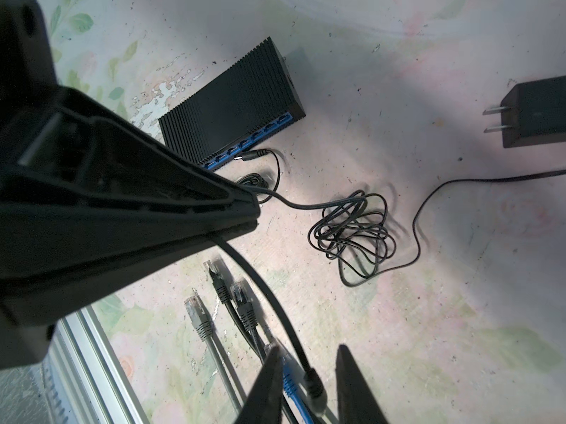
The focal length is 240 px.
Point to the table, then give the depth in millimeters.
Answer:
(475, 311), 164 millimeters

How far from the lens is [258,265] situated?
0.239 meters

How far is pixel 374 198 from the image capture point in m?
0.201

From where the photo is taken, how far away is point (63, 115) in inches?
3.38

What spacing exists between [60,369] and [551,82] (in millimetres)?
578

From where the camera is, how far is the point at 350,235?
0.673 ft

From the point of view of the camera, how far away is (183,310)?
27.0 centimetres

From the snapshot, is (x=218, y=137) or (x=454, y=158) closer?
(x=454, y=158)

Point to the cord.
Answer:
[309,205]

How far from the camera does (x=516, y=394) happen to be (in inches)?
5.88

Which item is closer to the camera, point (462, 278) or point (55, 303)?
point (55, 303)

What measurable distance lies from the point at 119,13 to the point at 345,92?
33.8 centimetres

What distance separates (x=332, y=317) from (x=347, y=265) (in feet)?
0.149

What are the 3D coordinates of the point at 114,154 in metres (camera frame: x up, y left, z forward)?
(0.021, 0.066, 0.103)

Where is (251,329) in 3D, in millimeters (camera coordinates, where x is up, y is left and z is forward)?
(-102, 28, 221)

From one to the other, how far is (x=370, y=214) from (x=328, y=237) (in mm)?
42

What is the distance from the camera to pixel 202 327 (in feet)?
0.807

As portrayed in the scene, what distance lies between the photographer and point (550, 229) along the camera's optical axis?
151 millimetres

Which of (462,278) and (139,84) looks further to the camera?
(139,84)
